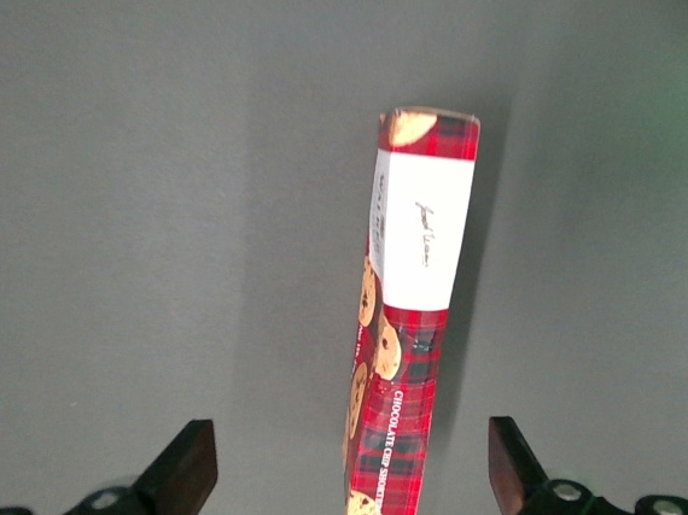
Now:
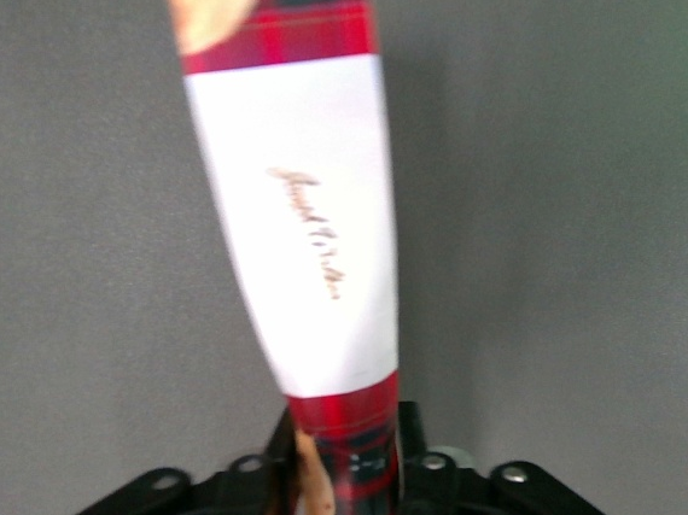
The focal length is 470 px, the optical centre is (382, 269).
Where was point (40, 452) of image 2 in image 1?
[230, 363]
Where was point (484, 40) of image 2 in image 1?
[504, 120]
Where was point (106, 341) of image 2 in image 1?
[272, 298]
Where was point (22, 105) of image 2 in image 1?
[236, 161]
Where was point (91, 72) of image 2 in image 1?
[274, 142]
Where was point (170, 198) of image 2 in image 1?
[314, 213]
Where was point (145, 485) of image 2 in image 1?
on the gripper
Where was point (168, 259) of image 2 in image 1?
[311, 250]
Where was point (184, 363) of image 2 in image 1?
[316, 312]
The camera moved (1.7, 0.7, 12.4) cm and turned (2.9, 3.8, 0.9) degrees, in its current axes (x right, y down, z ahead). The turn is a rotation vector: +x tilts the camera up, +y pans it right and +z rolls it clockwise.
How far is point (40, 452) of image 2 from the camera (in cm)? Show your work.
In image 1: (230, 363)
Lens distortion: small
With the camera's turn undone = (230, 363) rotated by (-2.9, -3.8, -0.9) degrees = (194, 393)
Parallax in x = 194 - 40 = 154 px
Pixels from centre = 194 - 382 = -188 px
Depth = (focal length × move right - pixels from centre × move ahead) / parallax = (470 × 1.7 - (-188) × 12.4) / 154 = (799 - (-2331.2)) / 154 = 3130.2 / 154 = 20.3 cm
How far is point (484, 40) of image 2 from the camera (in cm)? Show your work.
In image 1: (504, 120)
Lens distortion: small
With the camera's turn undone = (504, 120) rotated by (-2.9, -3.8, -0.9) degrees = (468, 146)
Parallax in y = 146 - 40 = 106 px
Pixels from centre = 146 - 269 = -123 px
Depth = (focal length × move down - pixels from centre × move ahead) / parallax = (470 × 0.7 - (-123) × 12.4) / 106 = (329 - (-1525.2)) / 106 = 1854.2 / 106 = 17.5 cm
